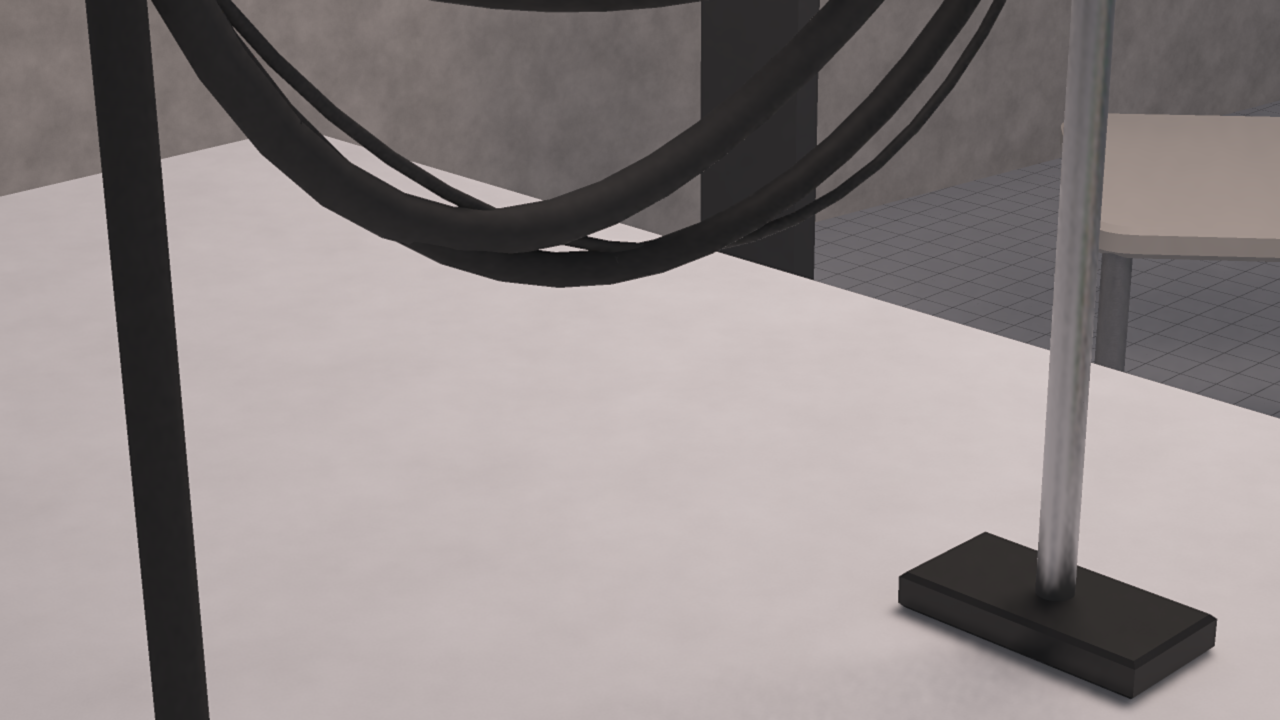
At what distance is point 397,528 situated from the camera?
90.8cm

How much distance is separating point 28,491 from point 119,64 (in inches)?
19.98

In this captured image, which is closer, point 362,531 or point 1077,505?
point 1077,505

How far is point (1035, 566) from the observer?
0.837 metres

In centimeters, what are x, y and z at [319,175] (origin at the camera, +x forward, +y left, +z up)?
(51.9, 7.4, 4.3)

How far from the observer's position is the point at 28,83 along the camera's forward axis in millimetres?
2678

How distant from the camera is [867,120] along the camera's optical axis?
66.3cm

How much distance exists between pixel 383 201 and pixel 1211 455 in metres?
0.541

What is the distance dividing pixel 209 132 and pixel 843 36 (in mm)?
2299

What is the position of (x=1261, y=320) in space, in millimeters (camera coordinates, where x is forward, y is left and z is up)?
(3140, -873, 56)

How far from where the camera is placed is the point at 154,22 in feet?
9.054

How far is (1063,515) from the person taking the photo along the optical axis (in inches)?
31.41

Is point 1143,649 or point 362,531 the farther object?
point 362,531

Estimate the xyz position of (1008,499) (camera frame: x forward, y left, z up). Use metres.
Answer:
(0.929, -0.153, -0.058)

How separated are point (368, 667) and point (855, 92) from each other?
2.850 m

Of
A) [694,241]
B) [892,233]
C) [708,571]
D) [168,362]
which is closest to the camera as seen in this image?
[168,362]

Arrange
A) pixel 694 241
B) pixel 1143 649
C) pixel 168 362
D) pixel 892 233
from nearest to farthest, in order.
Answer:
pixel 168 362
pixel 694 241
pixel 1143 649
pixel 892 233

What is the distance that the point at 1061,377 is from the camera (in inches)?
30.72

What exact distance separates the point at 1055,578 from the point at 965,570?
39mm

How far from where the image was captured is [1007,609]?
80.4 centimetres

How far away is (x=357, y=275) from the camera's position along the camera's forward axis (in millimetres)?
1208

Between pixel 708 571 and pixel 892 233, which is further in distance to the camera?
pixel 892 233

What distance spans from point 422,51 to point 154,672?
2.547 meters
